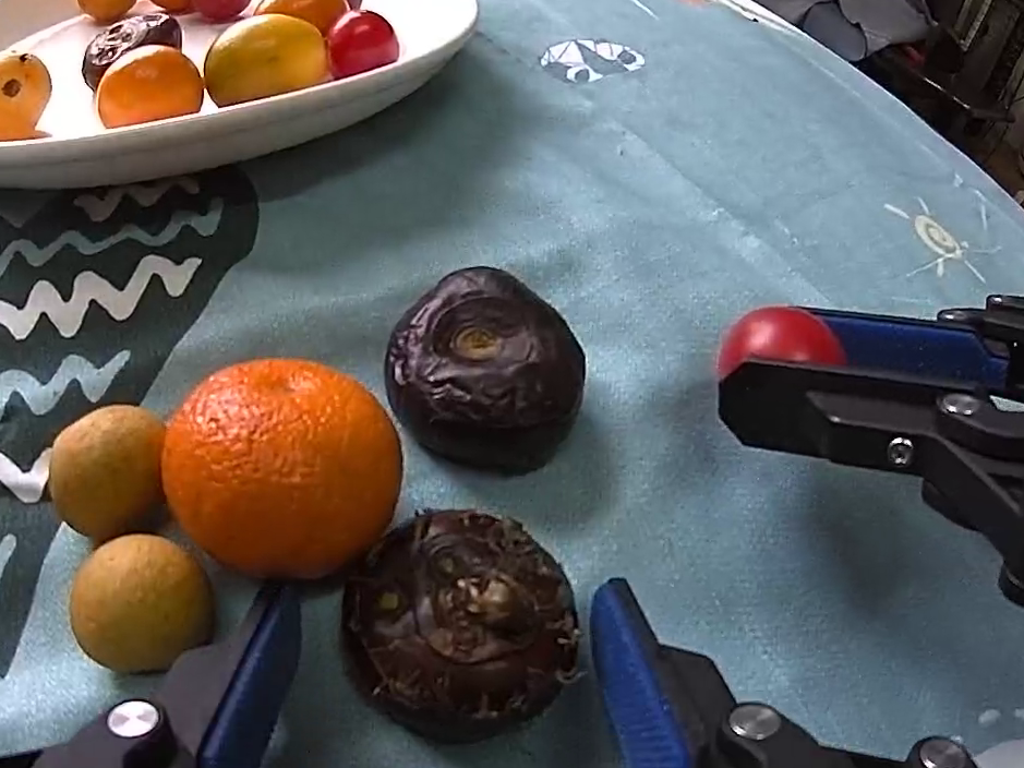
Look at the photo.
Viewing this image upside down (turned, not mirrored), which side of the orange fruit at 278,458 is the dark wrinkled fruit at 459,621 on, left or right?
left
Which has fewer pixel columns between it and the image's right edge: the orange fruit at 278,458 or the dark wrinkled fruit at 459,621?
the dark wrinkled fruit
